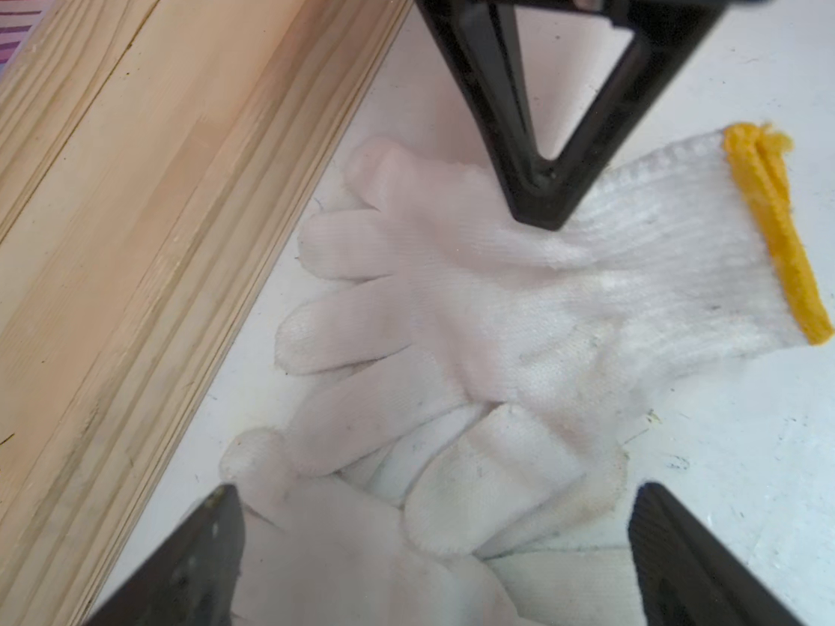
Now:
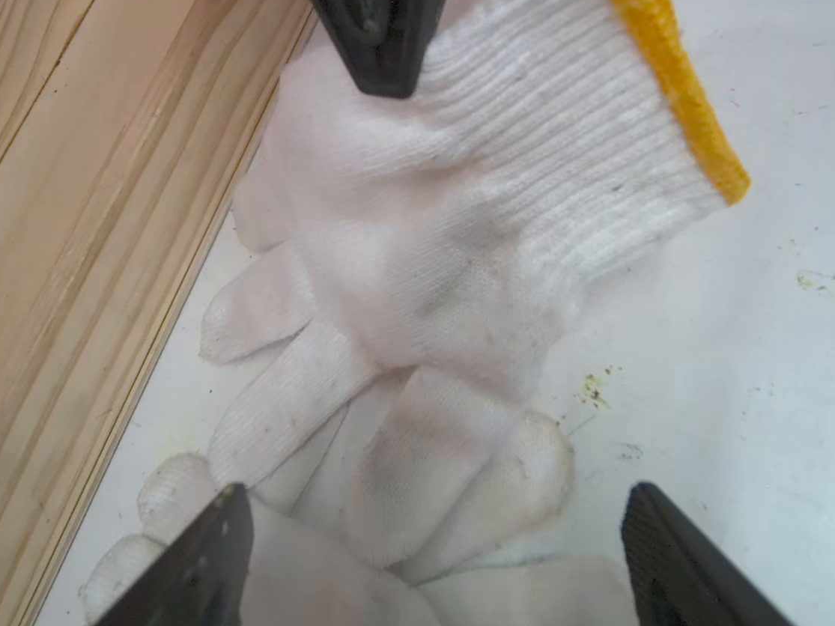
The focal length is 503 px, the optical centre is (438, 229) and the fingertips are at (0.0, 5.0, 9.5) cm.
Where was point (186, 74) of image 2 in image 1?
[286, 84]
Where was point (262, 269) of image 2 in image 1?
[356, 298]
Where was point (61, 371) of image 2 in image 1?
[161, 345]
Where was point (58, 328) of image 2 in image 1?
[162, 307]
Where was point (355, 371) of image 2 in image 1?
[444, 396]
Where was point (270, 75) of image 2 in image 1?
[352, 86]
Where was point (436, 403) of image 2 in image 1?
[517, 435]
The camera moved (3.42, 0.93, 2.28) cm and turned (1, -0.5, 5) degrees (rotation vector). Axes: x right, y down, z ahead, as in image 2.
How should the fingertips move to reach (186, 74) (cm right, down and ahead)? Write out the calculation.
Same point in image 1: (286, 84)
Lens distortion: small
Without the rotation = (286, 84) rotated by (-1, 0.5, -5) degrees = (280, 107)
Shift in x = 280 - 186 = 94 px
Pixels from centre = 280 - 438 = -158 px
Depth = (focal length · move right - pixels from centre · move ahead) / shift = (503 · 3.42 - (-158) · 2.28) / 94 = (1720.26 - (-360.24)) / 94 = 2080.5 / 94 = 22.1 cm
Right of the camera ≈ -11.1 cm
Down from the camera ≈ -6.4 cm
From the fingertips = (right, down, depth) - fingertips = (-11.1, -6.4, 22.1) - (0.0, 5.0, 9.5) = (-11.1, -11.4, 12.6) cm
Would closing now pinch that exact spot? no
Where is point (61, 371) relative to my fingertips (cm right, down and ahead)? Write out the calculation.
Same point in image 1: (161, 345)
Lens distortion: small
Without the rotation = (161, 345) rotated by (-1, 0.5, -5) degrees = (177, 377)
Shift in x = 177 - 61 = 116 px
Pixels from centre = 177 - 438 = -261 px
Depth = (focal length · move right - pixels from centre · move ahead) / shift = (503 · 3.42 - (-261) · 2.28) / 116 = (1720.26 - (-595.08)) / 116 = 2315.34 / 116 = 20.0 cm
Right of the camera ≈ -15.0 cm
Down from the camera ≈ 5.3 cm
From the fingertips = (right, down, depth) - fingertips = (-15.0, 5.3, 20.0) - (0.0, 5.0, 9.5) = (-15.0, 0.3, 10.5) cm
Would closing now pinch that exact spot? no
